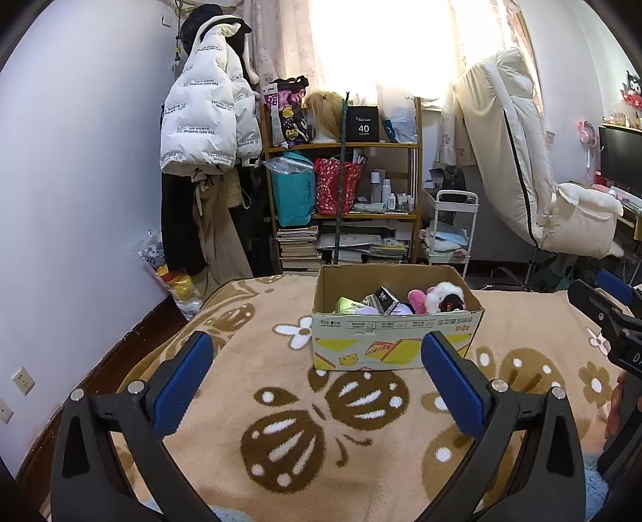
Need to know the nearer one: the point at <159, 278> or the point at <122, 224>.

The point at <122, 224>

camera to the point at <360, 191> distance pls

119.5 cm

Give me the range from the camera to the point at <396, 194>.

115.3 cm

The point at <263, 313> and the point at <263, 63>: how much farther off is the second one?

46.4 cm

